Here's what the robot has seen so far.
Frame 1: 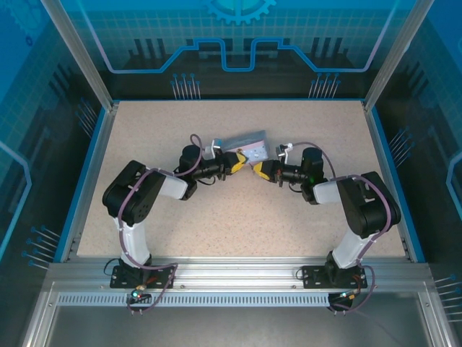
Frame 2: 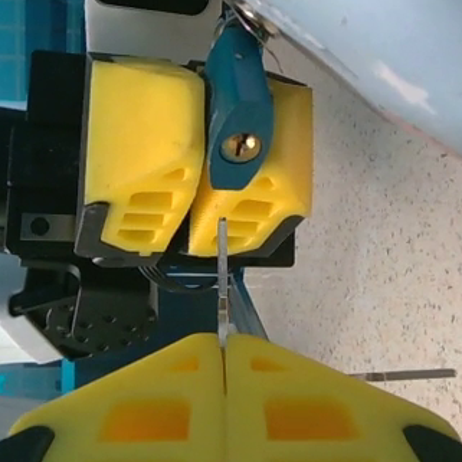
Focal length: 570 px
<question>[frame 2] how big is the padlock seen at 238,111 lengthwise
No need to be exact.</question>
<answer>4 centimetres</answer>
